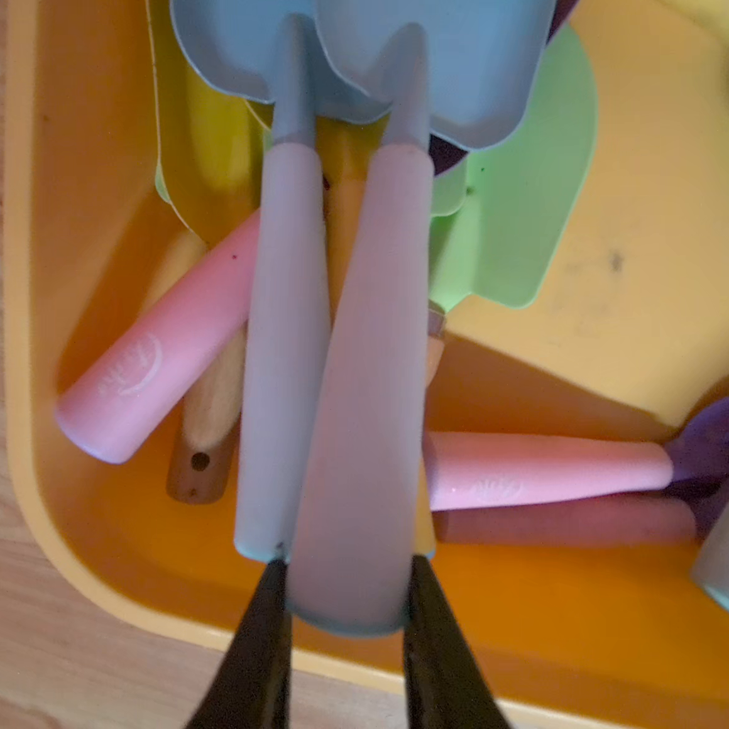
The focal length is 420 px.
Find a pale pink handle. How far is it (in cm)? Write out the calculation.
Location: (122, 397)
Edge pixels: (148, 310), (206, 367)
Size in the image = sqrt((206 - 148)^2 + (367 - 310)^2) = 81 px
Actual size ≈ 2.3 cm
Distance = focal length * actual size / size in the image = 420 * 2.3 / 81 = 11.9 cm
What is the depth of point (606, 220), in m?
0.161
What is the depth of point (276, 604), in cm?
7.8
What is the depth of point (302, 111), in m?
0.115
